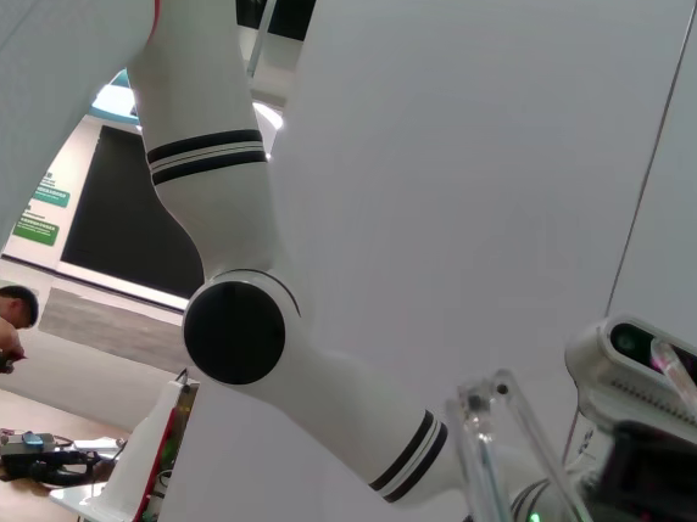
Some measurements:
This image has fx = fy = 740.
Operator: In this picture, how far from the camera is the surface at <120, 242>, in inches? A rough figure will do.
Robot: Around 150in.
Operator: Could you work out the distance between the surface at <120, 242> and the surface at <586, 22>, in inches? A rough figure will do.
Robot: Around 131in, point to point.
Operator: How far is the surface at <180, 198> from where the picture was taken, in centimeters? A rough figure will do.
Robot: I'd say 44cm.
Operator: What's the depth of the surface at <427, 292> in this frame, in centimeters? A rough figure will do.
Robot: About 79cm.
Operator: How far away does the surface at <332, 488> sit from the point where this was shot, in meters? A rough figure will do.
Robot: 0.76m, roughly.
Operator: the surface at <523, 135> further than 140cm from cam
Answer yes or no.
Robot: no
